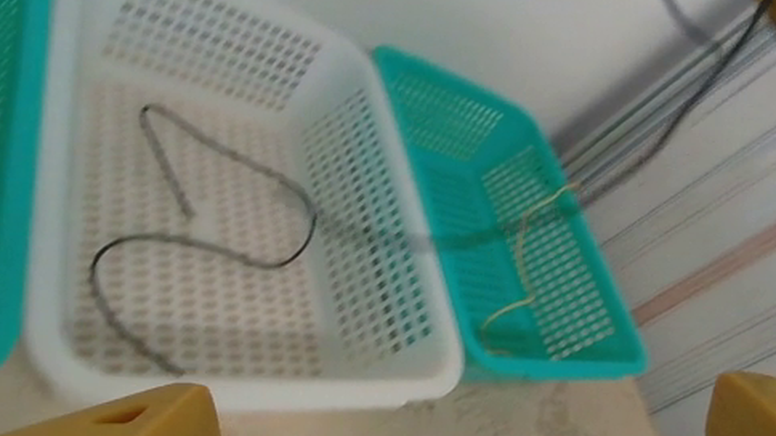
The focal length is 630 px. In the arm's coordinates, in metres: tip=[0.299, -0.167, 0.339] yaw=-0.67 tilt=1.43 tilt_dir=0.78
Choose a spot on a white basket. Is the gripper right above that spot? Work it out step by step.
White basket: at (350, 326)
Where the gripper would land: below the picture
Error right in the picture ~ 0.135 m
Error up in the picture ~ 0.265 m
Picture right, in the arm's axes = (cos(yaw), sin(yaw)) = (cos(-0.67), sin(-0.67)) = (0.784, -0.621)
Picture up, in the arm's axes = (-sin(yaw), cos(yaw)) = (0.621, 0.784)
Move = error right * picture right + error up * picture up = 0.135 * (0.784, -0.621) + 0.265 * (0.621, 0.784) = (0.270, 0.124) m
New position = tip + move = (0.299, -0.167) + (0.270, 0.124) = (0.569, -0.043) m
Length of the move = sqrt(0.270**2 + 0.124**2) = 0.297 m
Lined up (within 0.02 m)? 0.297 >= 0.02, so no
